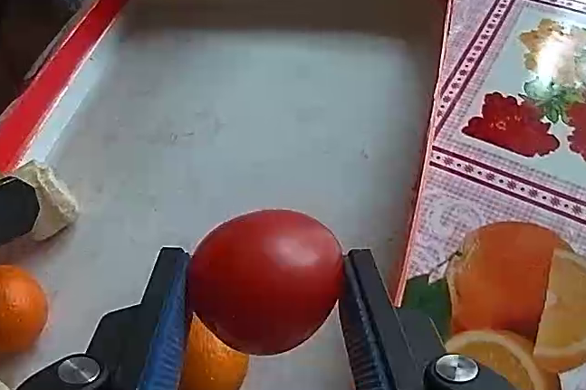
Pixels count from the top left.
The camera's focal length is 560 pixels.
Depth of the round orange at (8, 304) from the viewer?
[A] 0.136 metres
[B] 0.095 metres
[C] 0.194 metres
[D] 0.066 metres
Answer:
C
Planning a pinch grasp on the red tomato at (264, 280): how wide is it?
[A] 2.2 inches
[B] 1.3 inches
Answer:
B
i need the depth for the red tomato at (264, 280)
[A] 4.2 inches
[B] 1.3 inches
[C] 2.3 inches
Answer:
A
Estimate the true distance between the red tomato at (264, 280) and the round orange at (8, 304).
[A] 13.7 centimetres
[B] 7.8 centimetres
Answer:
A
